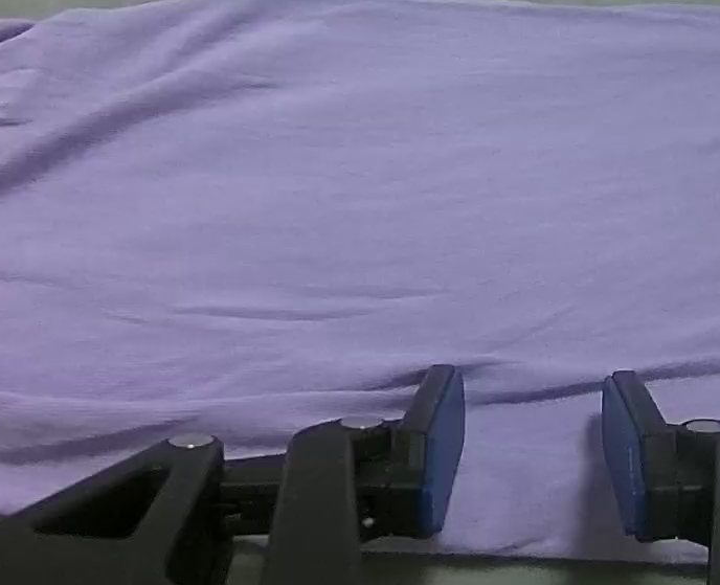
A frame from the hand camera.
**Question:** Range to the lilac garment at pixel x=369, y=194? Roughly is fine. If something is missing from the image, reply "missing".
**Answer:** 191 mm

